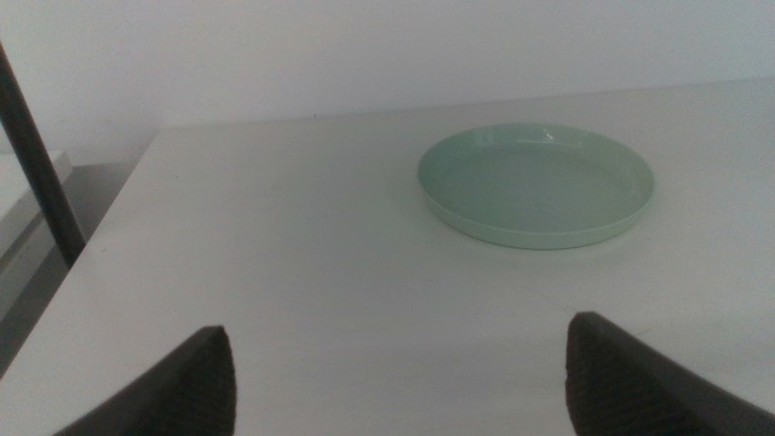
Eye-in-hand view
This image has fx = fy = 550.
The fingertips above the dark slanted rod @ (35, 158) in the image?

No.

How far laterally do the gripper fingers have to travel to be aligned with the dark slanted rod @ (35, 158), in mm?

Looks like 255 millimeters left.

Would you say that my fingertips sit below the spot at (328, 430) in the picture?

No.

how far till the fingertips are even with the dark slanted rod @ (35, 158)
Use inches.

Close to 11.2 inches.

